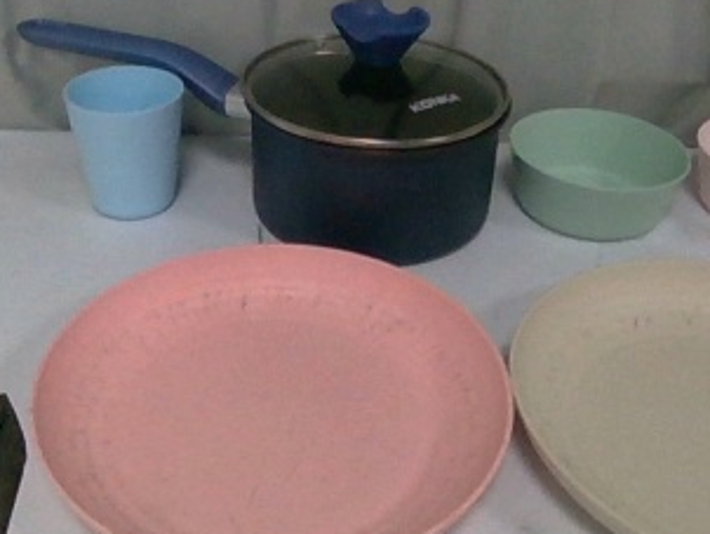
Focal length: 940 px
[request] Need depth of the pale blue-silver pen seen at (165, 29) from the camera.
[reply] I'd need a view that shows the pale blue-silver pen, and this one doesn't.
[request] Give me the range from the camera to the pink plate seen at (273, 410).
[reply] It's roughly 467 millimeters from the lens.
